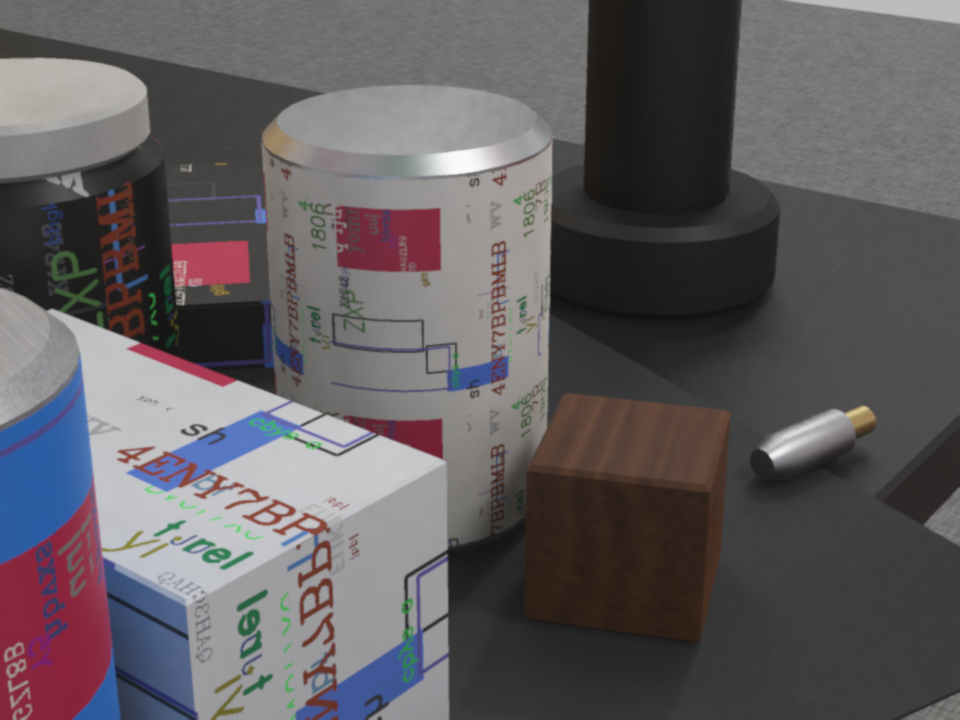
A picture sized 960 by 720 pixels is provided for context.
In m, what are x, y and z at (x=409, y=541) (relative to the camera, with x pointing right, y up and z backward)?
(-0.014, -0.037, -0.328)

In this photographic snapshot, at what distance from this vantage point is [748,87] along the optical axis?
13.388 ft

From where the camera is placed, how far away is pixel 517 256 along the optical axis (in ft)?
1.318

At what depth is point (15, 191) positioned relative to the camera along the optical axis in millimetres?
413

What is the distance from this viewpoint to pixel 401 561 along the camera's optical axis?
0.328 metres

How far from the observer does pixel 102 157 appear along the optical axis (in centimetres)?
42.4

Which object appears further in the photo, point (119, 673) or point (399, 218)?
point (399, 218)

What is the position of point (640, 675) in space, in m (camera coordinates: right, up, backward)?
(0.038, -0.074, -0.379)

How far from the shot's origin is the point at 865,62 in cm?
432.3

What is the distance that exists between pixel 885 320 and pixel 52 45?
588 millimetres

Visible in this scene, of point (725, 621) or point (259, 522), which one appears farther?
point (725, 621)

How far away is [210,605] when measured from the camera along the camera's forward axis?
28.6 centimetres

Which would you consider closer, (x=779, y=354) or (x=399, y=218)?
(x=399, y=218)

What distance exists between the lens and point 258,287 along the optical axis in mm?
541

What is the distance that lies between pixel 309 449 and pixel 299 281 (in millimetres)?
79

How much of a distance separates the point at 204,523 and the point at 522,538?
14.6 cm

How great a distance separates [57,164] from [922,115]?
3.655m

